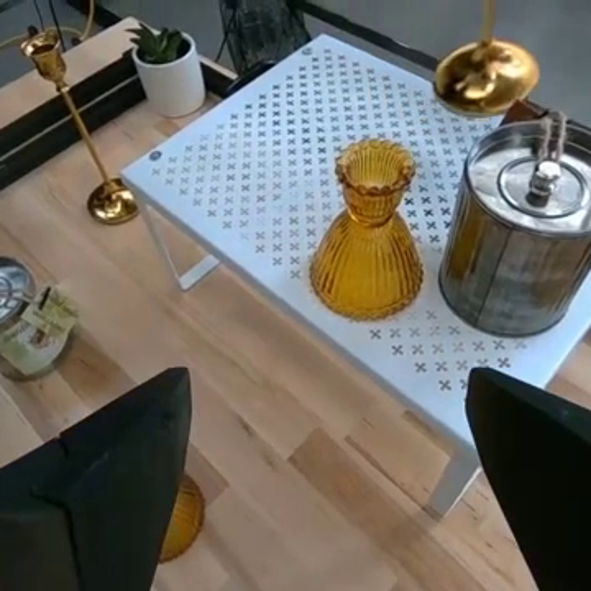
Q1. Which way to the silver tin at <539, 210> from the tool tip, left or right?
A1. Right

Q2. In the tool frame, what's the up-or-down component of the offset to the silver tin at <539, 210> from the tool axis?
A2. 7 mm up

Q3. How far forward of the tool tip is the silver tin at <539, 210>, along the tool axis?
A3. 148 mm

